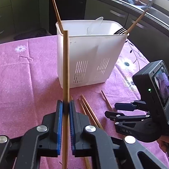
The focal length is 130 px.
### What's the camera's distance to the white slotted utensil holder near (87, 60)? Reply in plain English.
Roughly 256 mm from the viewpoint.

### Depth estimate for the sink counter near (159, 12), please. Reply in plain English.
That's 860 mm.

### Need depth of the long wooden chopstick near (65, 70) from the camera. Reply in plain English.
117 mm, roughly.

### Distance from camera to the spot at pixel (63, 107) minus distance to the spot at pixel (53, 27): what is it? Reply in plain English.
Estimated -1384 mm.

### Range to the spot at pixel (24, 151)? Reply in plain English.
It's roughly 57 mm from the lens.

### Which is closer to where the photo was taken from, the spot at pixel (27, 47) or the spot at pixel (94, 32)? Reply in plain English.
The spot at pixel (94, 32) is in front.

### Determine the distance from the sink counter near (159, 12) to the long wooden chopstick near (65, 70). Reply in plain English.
~1197 mm

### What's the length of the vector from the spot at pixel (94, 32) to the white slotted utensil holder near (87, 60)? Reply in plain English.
Roughly 69 mm.

